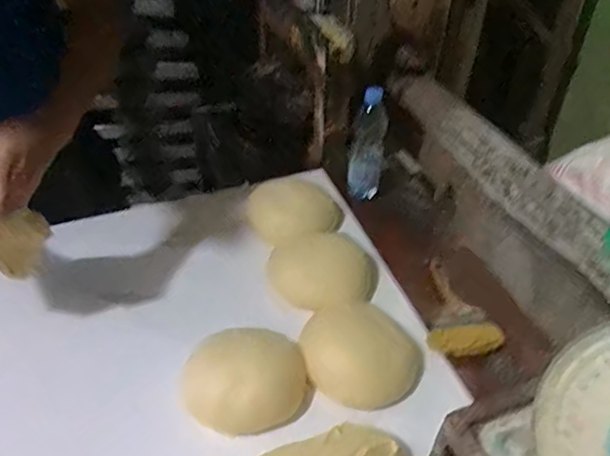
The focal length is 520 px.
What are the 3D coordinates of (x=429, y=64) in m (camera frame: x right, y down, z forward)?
(0.354, -0.465, 1.468)

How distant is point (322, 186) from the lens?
3.486ft

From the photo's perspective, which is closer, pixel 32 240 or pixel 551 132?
pixel 32 240

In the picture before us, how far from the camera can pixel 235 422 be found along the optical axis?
2.344 feet

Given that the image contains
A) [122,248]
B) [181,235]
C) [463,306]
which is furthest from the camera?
[122,248]

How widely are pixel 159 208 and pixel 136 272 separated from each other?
244 mm

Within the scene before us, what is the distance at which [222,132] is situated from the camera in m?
1.386

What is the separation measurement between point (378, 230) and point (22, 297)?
68.3cm

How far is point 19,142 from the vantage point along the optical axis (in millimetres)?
630

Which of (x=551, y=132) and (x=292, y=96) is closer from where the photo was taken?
(x=292, y=96)

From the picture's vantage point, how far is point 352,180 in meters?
1.062

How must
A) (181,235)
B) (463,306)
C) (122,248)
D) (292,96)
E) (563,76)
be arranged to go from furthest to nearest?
1. (563,76)
2. (292,96)
3. (122,248)
4. (181,235)
5. (463,306)

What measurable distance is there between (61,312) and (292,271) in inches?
15.87

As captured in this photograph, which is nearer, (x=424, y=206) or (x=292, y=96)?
(x=424, y=206)

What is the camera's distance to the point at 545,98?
2.073m

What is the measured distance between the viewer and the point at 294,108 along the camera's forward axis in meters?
1.324

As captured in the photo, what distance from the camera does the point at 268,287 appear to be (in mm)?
933

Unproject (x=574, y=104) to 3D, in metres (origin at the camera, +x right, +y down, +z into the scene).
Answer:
(1.065, -0.488, 2.029)

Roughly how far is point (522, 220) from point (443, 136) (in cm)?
31.9

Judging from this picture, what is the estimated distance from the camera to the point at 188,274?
91.1cm

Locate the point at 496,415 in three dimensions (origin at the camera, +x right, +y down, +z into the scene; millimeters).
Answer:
(198, 195, 530)

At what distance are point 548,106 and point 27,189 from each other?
199.6 cm
